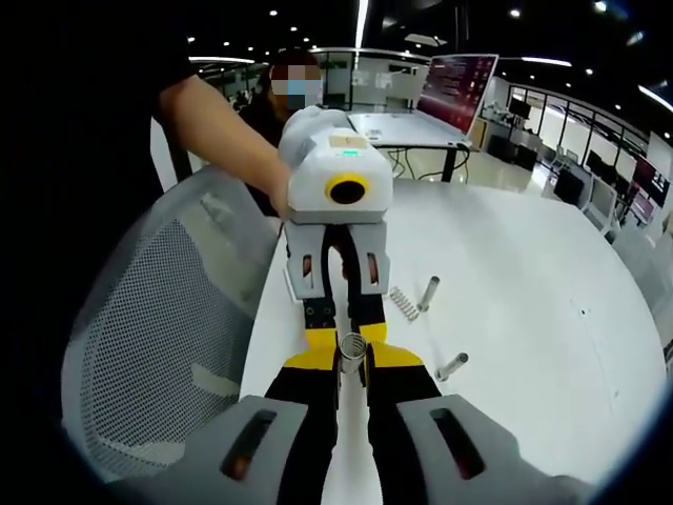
Q: What distance is the point at (421,161) from the camera at in m?
A: 2.912 m.
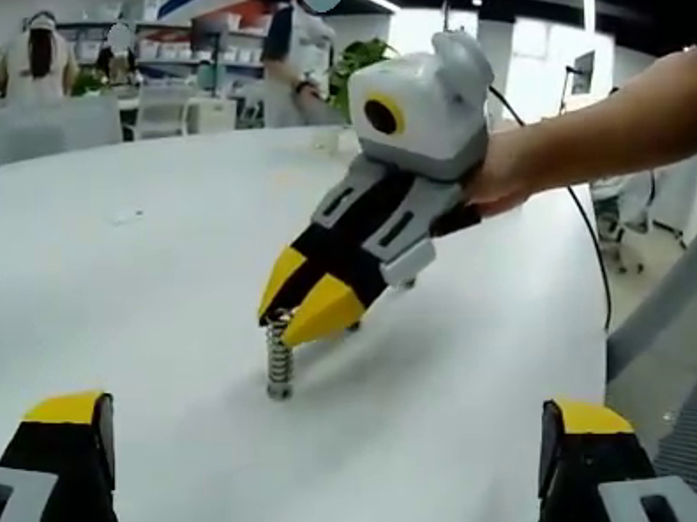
Q: What distance is the point at (115,18) from the camera at in m?
A: 3.301 m.
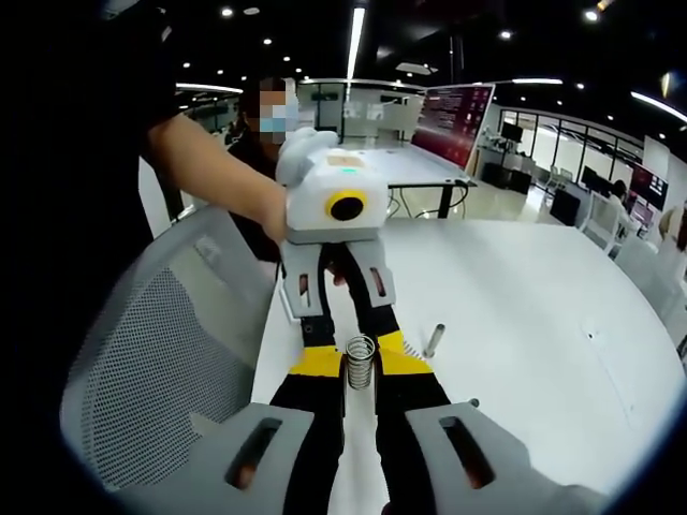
Q: What distance is the point at (276,342) from the camera at in m?
A: 0.279 m.
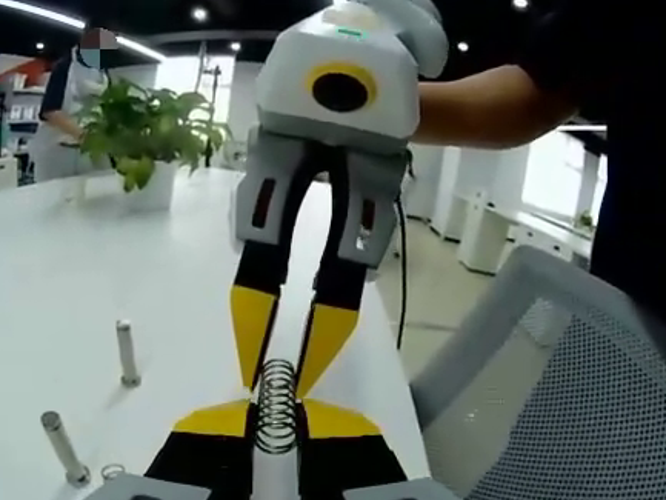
Q: What distance is the point at (548,334) from the camera at in m?
A: 0.211 m.
